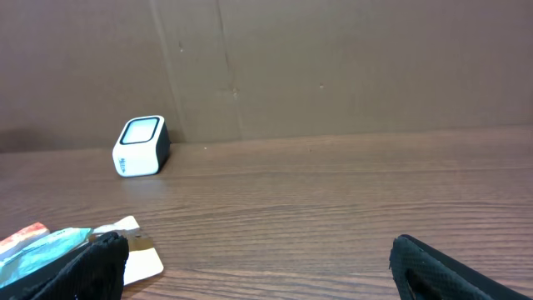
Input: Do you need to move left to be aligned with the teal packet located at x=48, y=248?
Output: yep
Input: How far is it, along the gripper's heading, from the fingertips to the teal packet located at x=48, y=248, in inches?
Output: around 6.4 in
